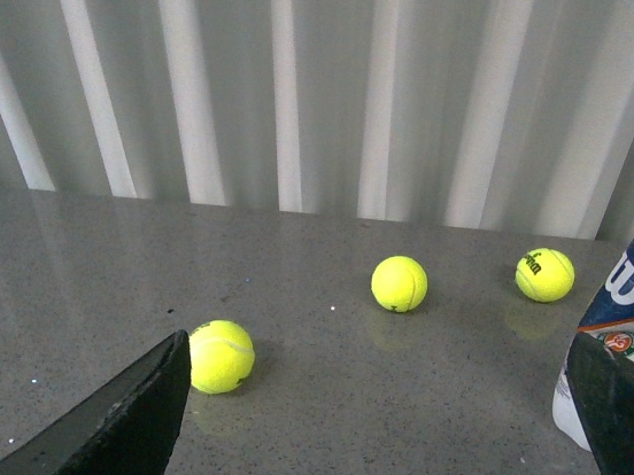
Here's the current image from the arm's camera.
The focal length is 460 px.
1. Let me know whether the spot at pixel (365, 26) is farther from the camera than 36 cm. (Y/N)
Y
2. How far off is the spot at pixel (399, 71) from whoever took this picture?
Looks like 63.5 cm.
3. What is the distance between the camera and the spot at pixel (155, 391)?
8.2 cm.
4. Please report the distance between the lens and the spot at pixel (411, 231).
It's roughly 73.6 cm from the lens.
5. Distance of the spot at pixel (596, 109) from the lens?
Somewhere near 63.0 cm.
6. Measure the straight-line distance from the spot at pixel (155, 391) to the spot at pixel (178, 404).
Close to 1.3 cm.
